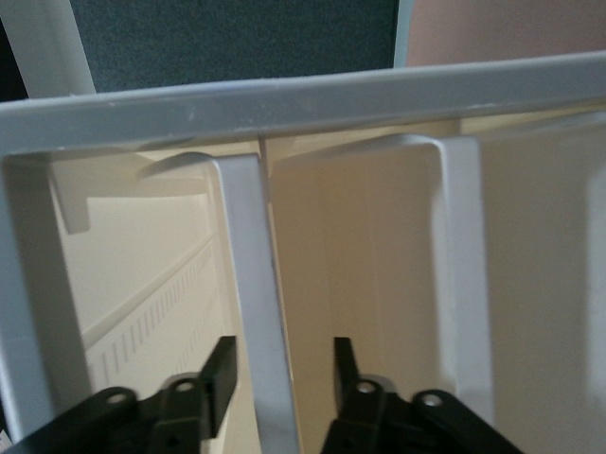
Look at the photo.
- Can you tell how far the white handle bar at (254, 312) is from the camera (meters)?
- Roughly 0.112 meters
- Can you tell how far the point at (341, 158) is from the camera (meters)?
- Roughly 0.135 meters
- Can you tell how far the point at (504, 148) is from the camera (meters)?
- Roughly 0.138 meters
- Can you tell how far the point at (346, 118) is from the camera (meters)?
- Roughly 0.100 meters
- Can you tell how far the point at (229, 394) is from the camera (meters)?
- Roughly 0.152 meters
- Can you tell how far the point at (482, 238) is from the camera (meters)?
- Roughly 0.117 meters
